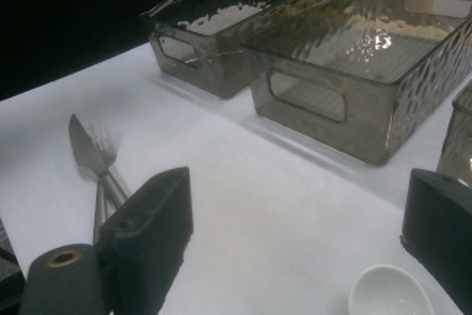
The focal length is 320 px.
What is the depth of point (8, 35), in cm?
80.7
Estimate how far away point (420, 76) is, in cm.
23.5
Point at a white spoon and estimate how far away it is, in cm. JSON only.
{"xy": [394, 305], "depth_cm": 16.8}
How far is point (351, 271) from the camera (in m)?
0.20
